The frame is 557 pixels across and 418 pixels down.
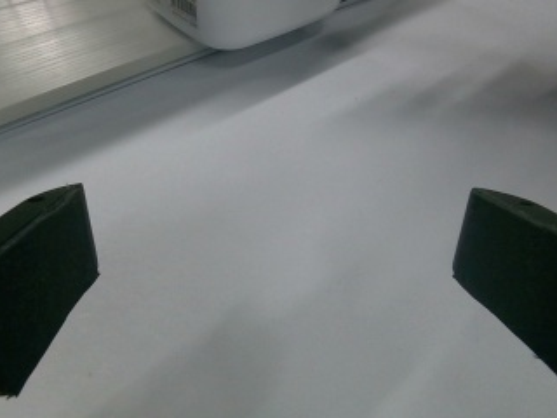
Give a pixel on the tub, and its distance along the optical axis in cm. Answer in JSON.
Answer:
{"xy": [249, 20], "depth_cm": 22.3}

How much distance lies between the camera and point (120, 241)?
0.16m

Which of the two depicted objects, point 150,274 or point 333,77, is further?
point 333,77

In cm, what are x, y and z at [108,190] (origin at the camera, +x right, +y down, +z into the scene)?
(-8.2, -0.9, 17.6)

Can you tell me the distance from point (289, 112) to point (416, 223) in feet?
0.32

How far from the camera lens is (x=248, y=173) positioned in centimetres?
19.1

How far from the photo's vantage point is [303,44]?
27.4 centimetres

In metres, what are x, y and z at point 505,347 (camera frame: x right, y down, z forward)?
(0.084, 0.051, 0.146)

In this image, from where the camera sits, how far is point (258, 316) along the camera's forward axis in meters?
0.14

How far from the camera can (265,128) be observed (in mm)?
214

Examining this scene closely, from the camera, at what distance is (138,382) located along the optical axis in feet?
0.41

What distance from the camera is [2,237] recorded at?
0.206 ft

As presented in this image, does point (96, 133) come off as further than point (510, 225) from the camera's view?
Yes

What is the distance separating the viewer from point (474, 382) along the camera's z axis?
13.7 cm

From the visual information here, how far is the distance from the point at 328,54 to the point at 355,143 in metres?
0.09

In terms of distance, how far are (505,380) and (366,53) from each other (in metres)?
0.22

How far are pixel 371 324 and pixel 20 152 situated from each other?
0.19 meters

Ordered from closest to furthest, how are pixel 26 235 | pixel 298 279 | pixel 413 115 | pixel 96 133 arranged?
1. pixel 26 235
2. pixel 298 279
3. pixel 96 133
4. pixel 413 115
